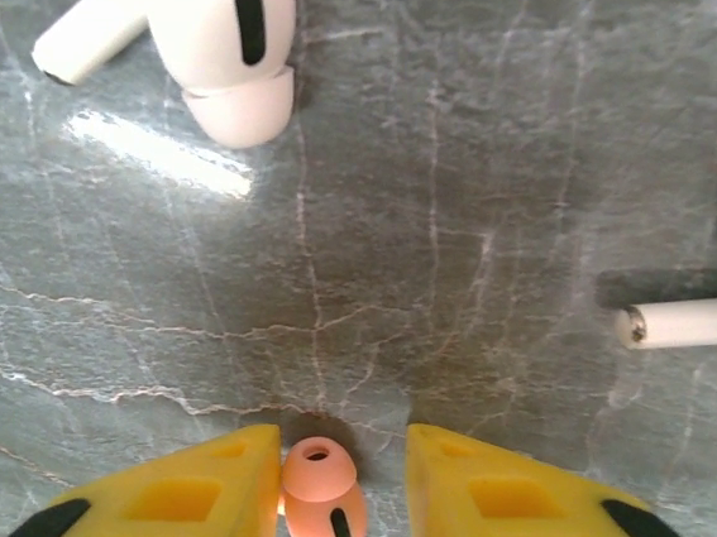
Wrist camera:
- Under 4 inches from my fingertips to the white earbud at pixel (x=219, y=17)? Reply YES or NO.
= YES.
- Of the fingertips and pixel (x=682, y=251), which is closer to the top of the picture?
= Pixel (x=682, y=251).
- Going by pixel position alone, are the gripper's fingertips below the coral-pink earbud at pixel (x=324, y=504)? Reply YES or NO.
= NO.
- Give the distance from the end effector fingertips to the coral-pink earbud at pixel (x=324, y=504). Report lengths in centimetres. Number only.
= 1.1
